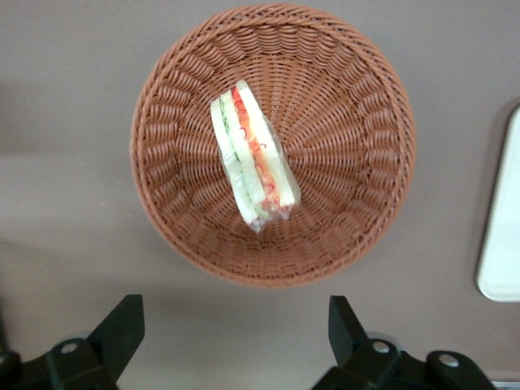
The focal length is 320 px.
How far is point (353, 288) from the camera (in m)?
0.429
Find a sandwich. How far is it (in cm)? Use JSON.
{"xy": [253, 158], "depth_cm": 27.7}
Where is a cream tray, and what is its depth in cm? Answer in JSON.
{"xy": [504, 236], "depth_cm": 40.2}
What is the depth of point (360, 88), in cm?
32.5
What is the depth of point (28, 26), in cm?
34.0
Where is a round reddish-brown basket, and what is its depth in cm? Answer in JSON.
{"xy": [349, 204], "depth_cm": 37.6}
